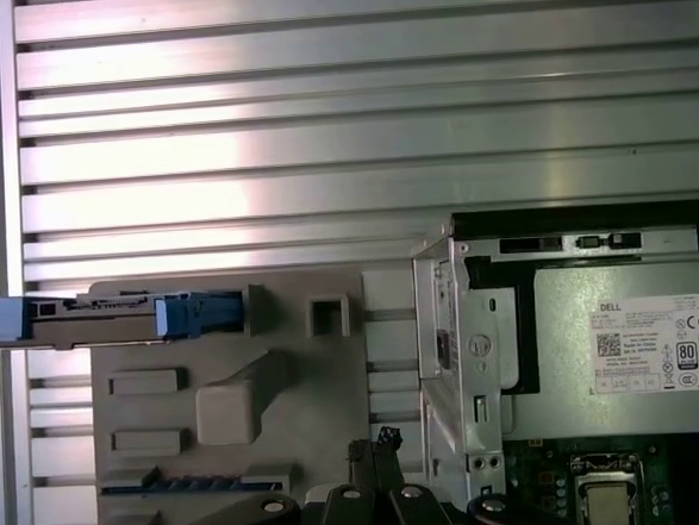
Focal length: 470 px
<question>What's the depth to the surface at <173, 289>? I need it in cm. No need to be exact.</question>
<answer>Roughly 37 cm from the viewpoint.</answer>
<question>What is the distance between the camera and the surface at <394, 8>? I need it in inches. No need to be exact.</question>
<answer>About 15 in from the camera.</answer>
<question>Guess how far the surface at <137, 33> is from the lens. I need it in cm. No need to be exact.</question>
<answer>39 cm from the camera.</answer>
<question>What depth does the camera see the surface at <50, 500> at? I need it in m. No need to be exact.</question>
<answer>The surface at <50, 500> sits about 0.37 m away.</answer>
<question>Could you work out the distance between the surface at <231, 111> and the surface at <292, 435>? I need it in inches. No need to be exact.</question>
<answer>It's about 10 in.</answer>
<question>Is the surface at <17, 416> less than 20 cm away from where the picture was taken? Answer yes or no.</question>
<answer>No</answer>
